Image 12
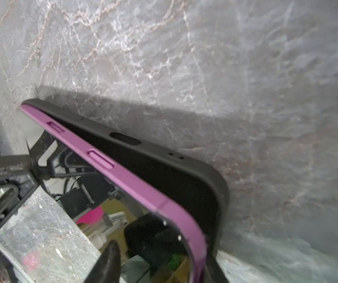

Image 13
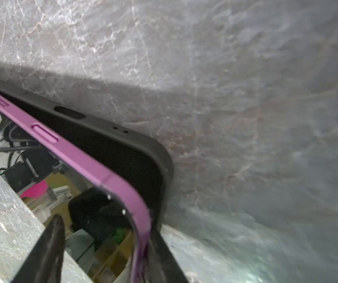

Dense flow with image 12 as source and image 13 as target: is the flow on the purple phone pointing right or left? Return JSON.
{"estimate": "left"}
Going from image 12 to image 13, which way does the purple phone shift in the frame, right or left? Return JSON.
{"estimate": "left"}
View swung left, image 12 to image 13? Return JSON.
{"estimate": "no"}
